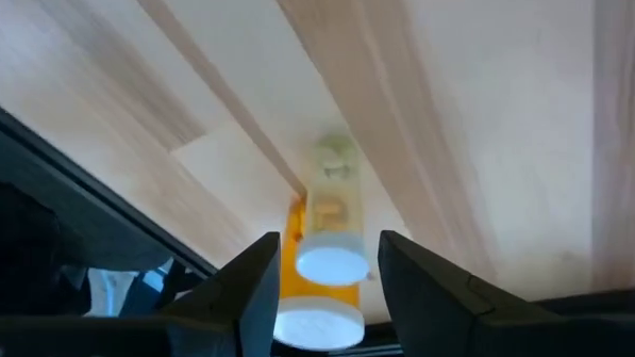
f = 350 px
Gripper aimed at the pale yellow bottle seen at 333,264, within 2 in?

Yep

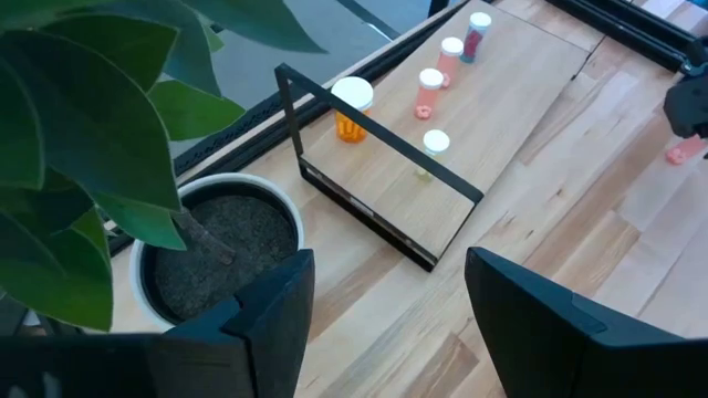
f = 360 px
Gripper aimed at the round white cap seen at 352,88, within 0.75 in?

Nope

